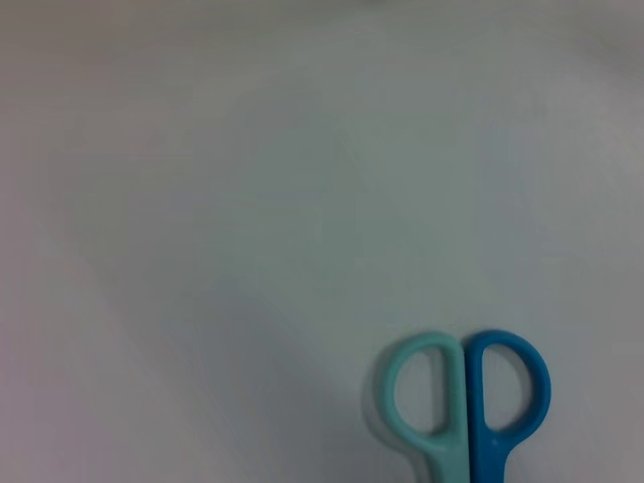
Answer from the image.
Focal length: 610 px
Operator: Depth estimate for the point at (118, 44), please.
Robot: The depth is 19.2 centimeters.
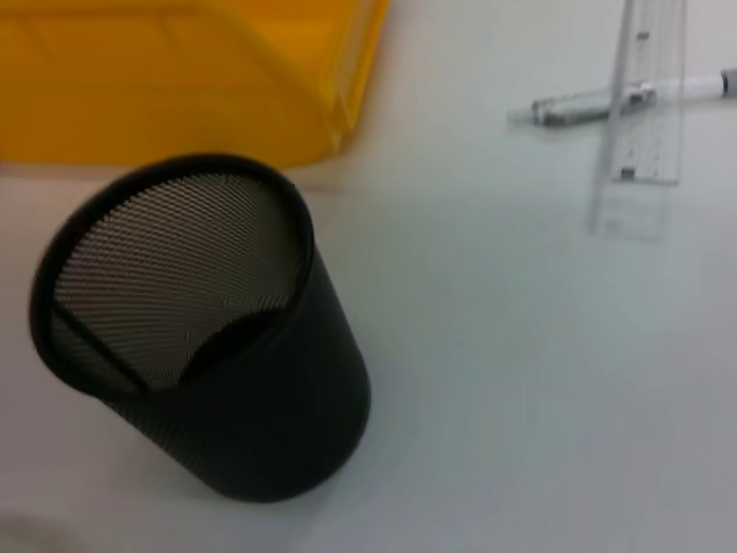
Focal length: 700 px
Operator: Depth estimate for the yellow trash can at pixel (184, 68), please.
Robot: The depth is 29.1 centimeters.
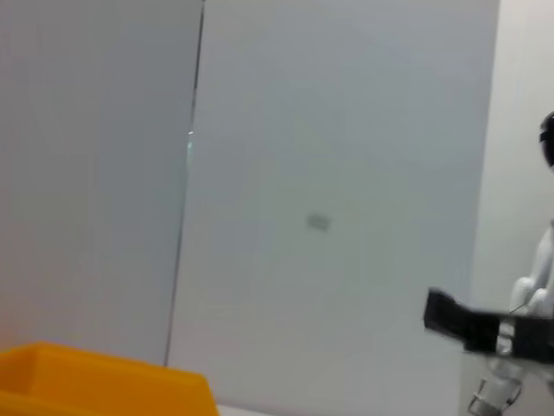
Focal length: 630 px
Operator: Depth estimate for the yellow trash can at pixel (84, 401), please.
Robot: The depth is 59.1 centimeters.
